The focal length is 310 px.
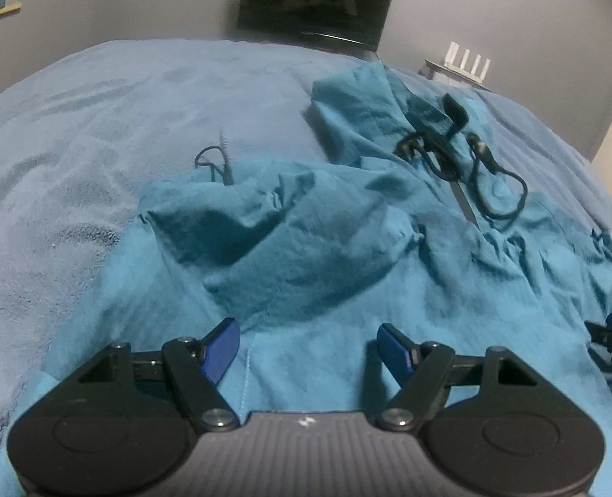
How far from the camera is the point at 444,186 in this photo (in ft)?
1.000

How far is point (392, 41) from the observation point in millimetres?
1407

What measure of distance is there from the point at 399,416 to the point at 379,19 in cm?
175.2

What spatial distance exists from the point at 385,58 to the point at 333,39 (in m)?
0.350

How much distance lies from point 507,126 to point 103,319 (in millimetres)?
921

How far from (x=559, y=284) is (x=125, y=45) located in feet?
3.365

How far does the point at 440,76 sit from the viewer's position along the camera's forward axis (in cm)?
136.6

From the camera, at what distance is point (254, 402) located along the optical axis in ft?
0.414

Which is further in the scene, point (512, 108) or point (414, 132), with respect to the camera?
point (512, 108)

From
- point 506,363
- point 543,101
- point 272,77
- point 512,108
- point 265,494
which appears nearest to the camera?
point 265,494

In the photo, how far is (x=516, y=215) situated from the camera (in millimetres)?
293

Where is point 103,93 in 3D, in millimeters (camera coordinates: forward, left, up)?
(321, 290, 225)

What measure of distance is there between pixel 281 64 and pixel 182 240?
1.773ft

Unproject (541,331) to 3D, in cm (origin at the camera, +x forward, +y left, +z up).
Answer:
(19.8, -20.5, -7.1)

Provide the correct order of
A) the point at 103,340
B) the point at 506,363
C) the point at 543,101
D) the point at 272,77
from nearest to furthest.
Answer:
the point at 506,363, the point at 103,340, the point at 272,77, the point at 543,101

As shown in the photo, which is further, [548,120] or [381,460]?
[548,120]

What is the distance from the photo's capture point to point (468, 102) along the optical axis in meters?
0.403

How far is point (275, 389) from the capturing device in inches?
5.28

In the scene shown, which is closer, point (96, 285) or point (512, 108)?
point (96, 285)

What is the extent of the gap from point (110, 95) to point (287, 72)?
32.0cm

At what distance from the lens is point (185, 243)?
0.504ft

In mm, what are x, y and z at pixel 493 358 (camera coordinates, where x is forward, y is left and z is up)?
(79, -60, -35)

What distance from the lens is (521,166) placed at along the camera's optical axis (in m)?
0.466
